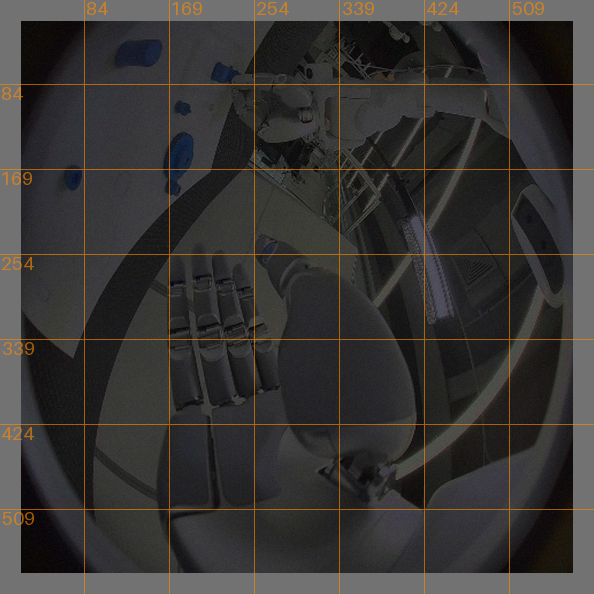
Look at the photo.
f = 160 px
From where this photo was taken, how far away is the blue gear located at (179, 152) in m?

0.136 m.

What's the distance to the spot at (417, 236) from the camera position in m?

0.523 m.

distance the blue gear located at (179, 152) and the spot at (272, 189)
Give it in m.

1.145 m.

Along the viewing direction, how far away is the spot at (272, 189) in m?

1.143 m.

